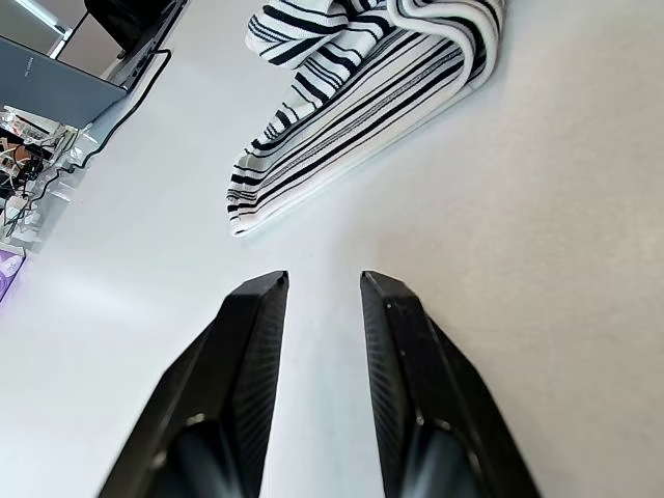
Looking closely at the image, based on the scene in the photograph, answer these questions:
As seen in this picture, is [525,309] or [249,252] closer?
[525,309]

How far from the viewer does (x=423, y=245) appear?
105 millimetres

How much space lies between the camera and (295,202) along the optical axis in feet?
0.51

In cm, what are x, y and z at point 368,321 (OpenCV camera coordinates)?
(1.0, 1.6, 9.0)

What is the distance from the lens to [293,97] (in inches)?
7.13

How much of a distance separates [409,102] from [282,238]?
3.21 inches

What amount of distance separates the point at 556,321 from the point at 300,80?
0.17 m

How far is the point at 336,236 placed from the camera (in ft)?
0.43

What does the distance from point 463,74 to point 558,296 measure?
0.287 ft

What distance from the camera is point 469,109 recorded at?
0.12 meters

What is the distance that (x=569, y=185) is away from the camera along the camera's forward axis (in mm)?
87

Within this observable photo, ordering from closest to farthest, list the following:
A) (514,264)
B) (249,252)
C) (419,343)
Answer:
(419,343) < (514,264) < (249,252)

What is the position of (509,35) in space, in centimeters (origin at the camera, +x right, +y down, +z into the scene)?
(6.4, -8.5, 11.5)

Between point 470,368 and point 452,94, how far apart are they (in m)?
0.10

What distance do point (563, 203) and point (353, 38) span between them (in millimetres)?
134

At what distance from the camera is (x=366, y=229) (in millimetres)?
123

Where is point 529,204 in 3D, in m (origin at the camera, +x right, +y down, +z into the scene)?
(0.056, -0.018, 0.091)

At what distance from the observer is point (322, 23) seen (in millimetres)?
157

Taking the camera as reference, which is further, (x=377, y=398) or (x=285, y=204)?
(x=285, y=204)

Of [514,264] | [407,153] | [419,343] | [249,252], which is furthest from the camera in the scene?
[249,252]

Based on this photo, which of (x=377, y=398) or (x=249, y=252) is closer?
(x=377, y=398)

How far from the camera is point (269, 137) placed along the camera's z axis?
7.24 inches

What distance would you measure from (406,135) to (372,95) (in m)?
0.03
